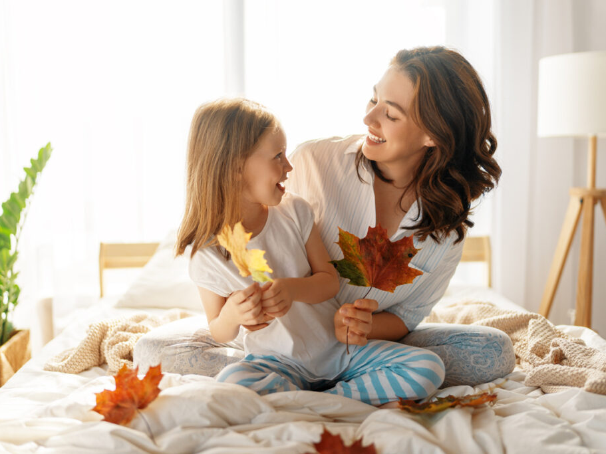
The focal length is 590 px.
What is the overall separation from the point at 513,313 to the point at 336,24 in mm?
1610

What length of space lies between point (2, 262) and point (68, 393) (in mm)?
940

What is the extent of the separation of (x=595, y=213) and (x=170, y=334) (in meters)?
2.26

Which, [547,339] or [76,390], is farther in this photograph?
[547,339]

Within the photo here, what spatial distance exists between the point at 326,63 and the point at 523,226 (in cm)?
120

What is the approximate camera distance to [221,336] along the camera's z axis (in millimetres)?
1284

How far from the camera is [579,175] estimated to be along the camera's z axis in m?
2.84

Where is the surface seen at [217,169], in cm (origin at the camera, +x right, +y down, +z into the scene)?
(-18, -12, 123)

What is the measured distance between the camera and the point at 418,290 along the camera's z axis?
1.48 meters

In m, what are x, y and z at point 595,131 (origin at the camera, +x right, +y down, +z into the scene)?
(1.08, -0.35, 2.19)

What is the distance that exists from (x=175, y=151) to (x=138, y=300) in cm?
84

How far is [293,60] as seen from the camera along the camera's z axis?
2758 mm

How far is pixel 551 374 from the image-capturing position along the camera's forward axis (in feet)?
4.34

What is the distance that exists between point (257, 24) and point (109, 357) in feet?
5.85

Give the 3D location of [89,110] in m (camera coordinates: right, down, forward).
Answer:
(-0.98, -0.54, 2.73)

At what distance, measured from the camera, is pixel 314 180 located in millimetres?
1554

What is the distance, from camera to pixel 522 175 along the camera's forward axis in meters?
2.77

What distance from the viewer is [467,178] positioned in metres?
1.46

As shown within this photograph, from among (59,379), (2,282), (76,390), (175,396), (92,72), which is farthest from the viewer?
(92,72)

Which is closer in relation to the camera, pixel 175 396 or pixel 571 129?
pixel 175 396

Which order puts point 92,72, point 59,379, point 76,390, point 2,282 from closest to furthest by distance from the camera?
point 76,390 → point 59,379 → point 2,282 → point 92,72

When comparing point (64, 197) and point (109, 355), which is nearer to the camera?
point (109, 355)

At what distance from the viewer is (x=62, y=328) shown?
2.71 metres
